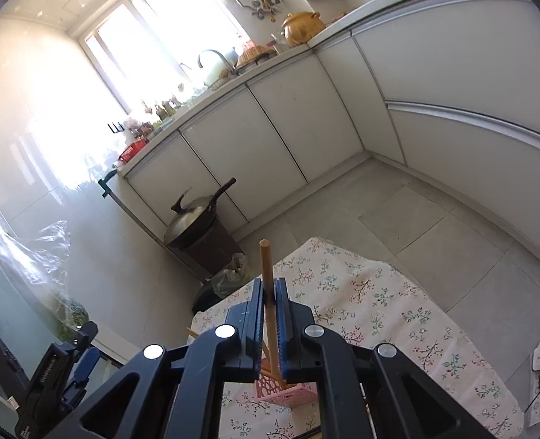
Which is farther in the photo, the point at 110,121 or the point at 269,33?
the point at 269,33

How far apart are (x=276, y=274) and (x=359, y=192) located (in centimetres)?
74.5

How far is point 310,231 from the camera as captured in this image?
3.651 feet

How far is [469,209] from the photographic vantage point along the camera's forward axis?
63.8cm

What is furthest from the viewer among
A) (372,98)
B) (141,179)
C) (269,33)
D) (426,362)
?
(269,33)

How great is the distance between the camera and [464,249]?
56.0cm

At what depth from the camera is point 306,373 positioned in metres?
0.064

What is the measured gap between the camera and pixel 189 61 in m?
1.372

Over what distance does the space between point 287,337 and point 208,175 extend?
1168mm

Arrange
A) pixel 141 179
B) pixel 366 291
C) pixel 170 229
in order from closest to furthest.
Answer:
pixel 366 291, pixel 170 229, pixel 141 179

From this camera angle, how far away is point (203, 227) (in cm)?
98.8

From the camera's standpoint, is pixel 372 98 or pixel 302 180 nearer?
pixel 372 98

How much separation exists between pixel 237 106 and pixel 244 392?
1.124 meters

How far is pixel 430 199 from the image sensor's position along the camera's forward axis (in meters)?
0.802

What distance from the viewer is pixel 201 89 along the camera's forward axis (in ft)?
4.765

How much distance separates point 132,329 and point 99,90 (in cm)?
167.6

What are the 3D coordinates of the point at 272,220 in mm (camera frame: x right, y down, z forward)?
(14, 4, 1369)

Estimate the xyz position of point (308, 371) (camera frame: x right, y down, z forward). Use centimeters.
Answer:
(1.3, 5.0, 6.4)

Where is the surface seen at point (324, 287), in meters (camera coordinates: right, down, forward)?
(0.117, 0.145, 0.471)

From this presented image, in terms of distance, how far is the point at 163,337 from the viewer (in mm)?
736

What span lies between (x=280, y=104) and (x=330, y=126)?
0.966ft

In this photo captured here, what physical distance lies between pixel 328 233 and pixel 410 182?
47.2 centimetres

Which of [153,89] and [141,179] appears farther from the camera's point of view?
[153,89]
